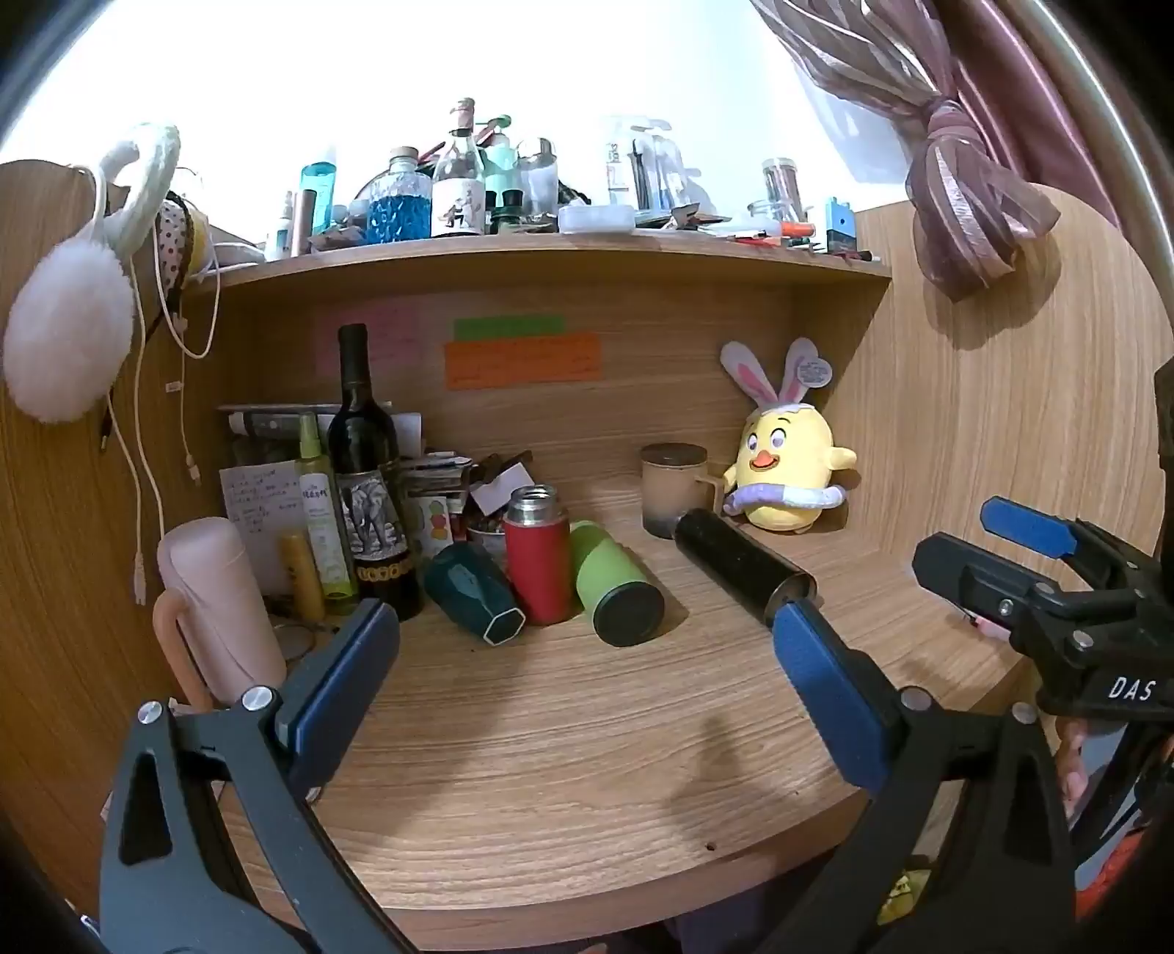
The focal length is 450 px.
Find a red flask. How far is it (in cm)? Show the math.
Pixel: (538, 560)
Edge pixels: (506, 558), (570, 552)
Size in pixels = √((570 - 506)² + (558 - 552)²) = 64 px
True size ≈ 5.8 cm
Depth = focal length · true size / size in pixels = 450 · 5.8 / 64 = 40.8 cm
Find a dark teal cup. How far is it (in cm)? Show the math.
Pixel: (474, 593)
Edge pixels: (439, 552), (516, 636)
Size in pixels = √((516 - 439)² + (636 - 552)²) = 114 px
True size ≈ 10.6 cm
Depth = focal length · true size / size in pixels = 450 · 10.6 / 114 = 41.8 cm
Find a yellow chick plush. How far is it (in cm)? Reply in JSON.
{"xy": [789, 478], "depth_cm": 53.6}
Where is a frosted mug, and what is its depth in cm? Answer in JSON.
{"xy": [673, 489], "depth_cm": 56.8}
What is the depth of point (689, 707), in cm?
30.1
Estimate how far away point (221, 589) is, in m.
0.242
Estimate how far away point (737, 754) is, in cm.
24.8
